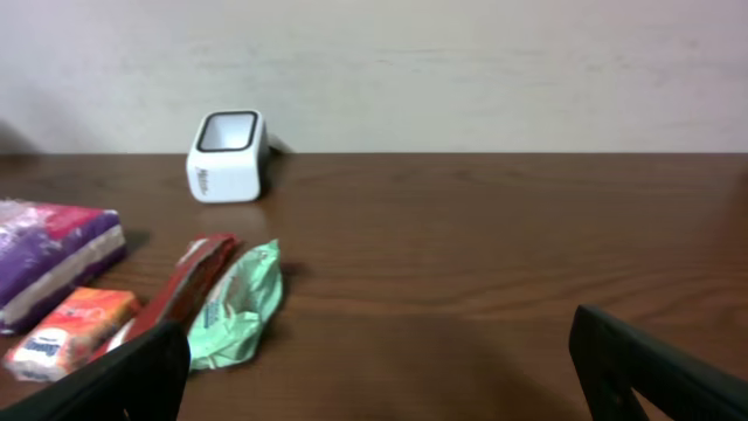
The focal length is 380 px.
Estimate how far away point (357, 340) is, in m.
0.297
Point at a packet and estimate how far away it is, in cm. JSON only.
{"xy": [246, 296], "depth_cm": 29.1}
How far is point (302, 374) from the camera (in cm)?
27.3
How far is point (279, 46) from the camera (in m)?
0.535
